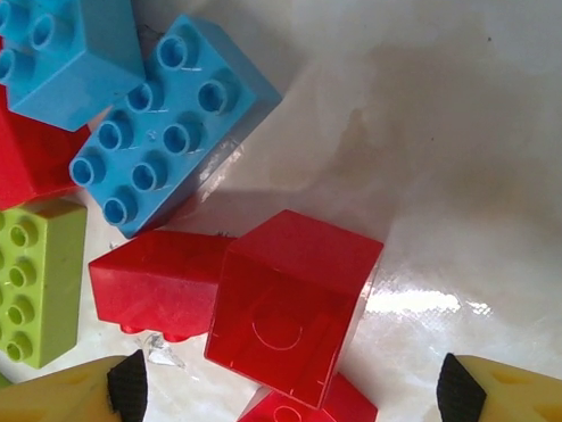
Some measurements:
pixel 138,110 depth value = 0.124 m
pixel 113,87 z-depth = 0.120 m
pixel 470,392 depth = 0.079 m
